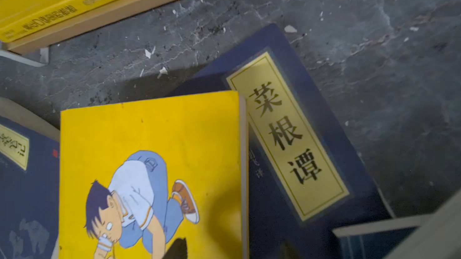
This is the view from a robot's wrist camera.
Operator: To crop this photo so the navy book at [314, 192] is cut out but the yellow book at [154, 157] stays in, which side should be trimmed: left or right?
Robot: right
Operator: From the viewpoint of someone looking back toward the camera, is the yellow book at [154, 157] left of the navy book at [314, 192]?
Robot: no
